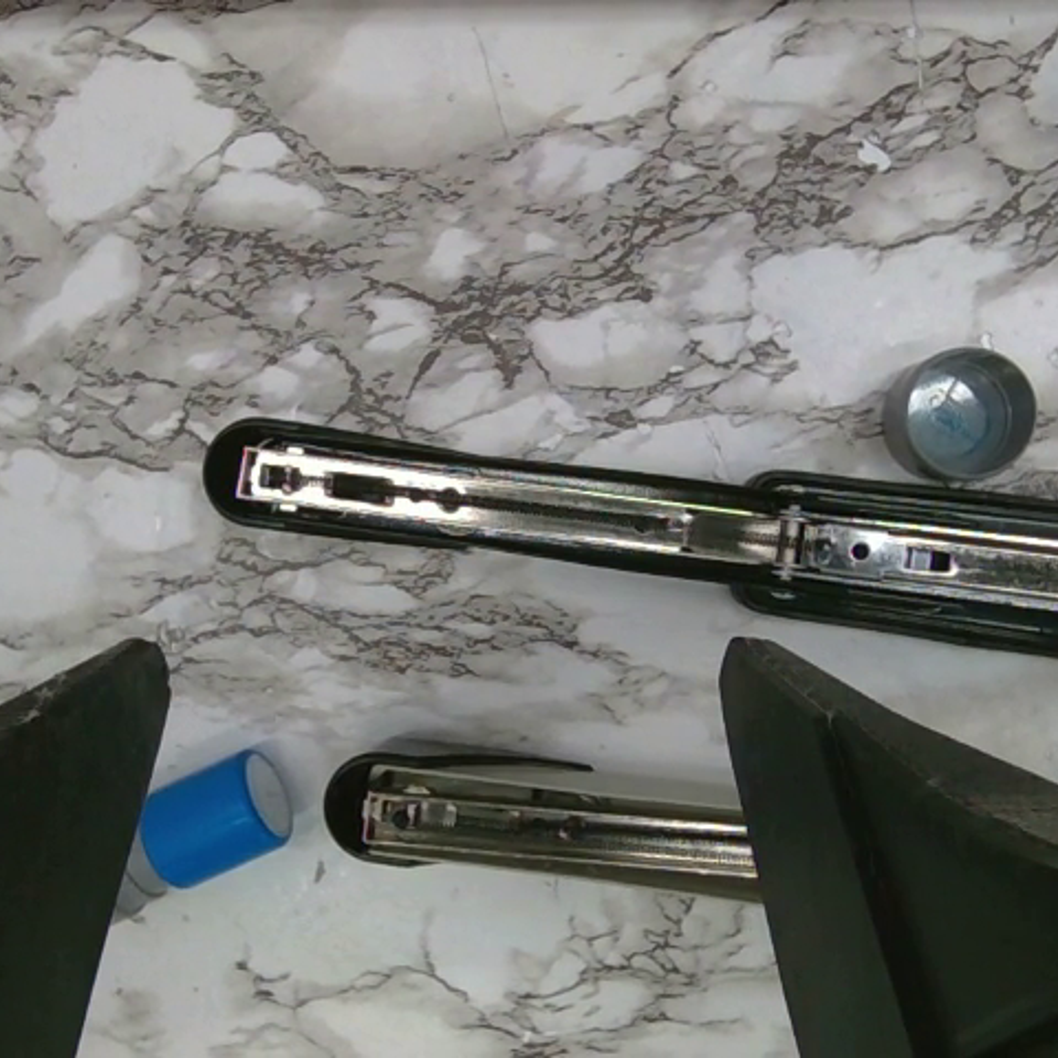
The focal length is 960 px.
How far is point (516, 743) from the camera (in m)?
0.258
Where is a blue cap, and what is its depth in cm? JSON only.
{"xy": [214, 816], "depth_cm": 24.0}
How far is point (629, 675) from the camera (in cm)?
25.5
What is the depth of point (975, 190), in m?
0.243
